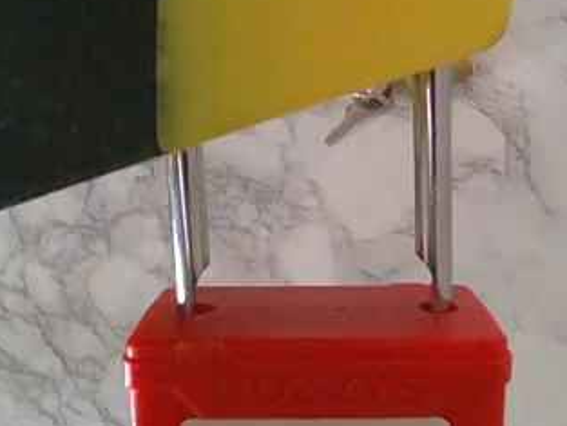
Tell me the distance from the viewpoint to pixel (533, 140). About 24.5 centimetres.
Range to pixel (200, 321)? About 7.4 centimetres.
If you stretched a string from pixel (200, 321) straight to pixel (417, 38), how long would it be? About 3.6 centimetres.
